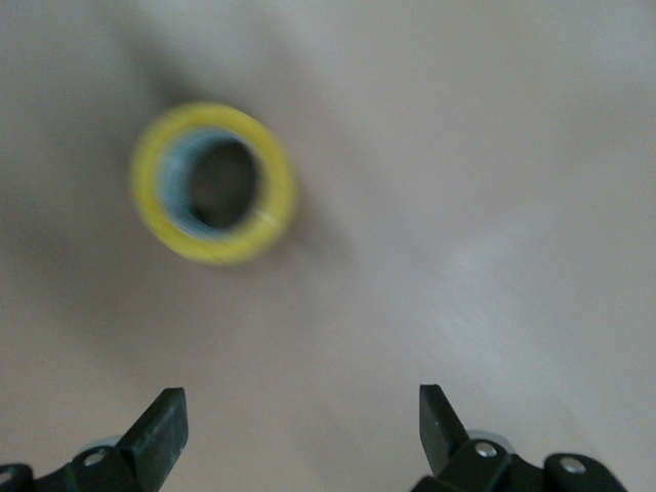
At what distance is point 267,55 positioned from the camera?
1.019 ft

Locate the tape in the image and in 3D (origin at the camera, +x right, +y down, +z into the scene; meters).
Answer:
(215, 183), at (-0.093, -0.052, 0.323)

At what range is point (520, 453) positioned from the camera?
35.0 cm

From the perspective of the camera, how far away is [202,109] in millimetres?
292

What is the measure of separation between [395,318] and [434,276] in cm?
4.9

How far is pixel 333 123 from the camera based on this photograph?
0.317m

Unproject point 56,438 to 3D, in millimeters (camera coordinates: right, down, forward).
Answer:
(-244, 170, 350)

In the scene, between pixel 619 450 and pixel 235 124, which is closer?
pixel 235 124

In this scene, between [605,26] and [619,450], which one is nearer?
[605,26]

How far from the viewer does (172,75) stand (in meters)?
0.311

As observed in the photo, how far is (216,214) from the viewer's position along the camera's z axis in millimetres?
326

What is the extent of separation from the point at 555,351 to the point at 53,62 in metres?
0.474

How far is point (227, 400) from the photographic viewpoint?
13.63 inches

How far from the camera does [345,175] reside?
32.3 cm

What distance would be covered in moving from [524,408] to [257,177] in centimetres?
30.3

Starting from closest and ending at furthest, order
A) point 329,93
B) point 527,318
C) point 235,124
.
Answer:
1. point 235,124
2. point 329,93
3. point 527,318

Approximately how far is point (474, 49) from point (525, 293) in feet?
0.666

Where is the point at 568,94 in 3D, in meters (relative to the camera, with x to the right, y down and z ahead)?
(0.189, -0.122, 0.312)
